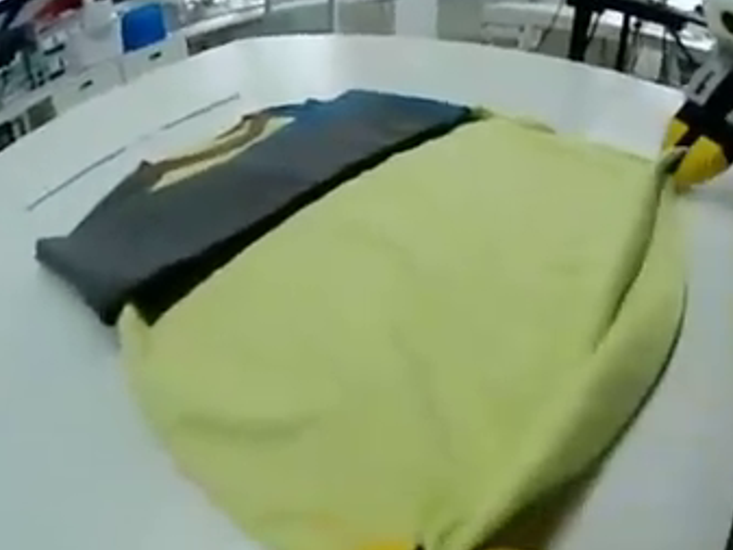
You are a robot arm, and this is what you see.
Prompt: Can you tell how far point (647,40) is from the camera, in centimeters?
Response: 143.0

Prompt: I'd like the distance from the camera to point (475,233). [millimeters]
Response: 237

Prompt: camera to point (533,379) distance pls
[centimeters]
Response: 15.7

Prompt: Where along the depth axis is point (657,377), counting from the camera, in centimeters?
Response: 15.1

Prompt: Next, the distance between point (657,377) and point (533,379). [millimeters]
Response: 53

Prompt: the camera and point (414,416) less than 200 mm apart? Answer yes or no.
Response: Yes.

